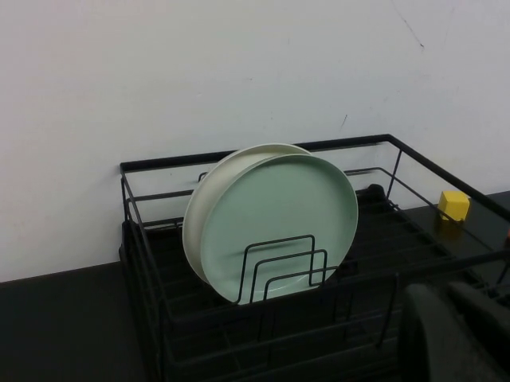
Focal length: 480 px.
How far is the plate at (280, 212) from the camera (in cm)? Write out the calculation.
True span ≈ 19.2 cm
Opposite edges: (201, 257), (352, 189)
Span in the image = √((352 - 201)² + (257 - 189)²) = 166 px
Distance = focal length × true span / span in the image = 480 × 19.2 / 166 = 55.5 cm
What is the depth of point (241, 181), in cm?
52.0
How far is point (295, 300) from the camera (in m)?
0.44
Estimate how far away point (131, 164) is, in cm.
64.5
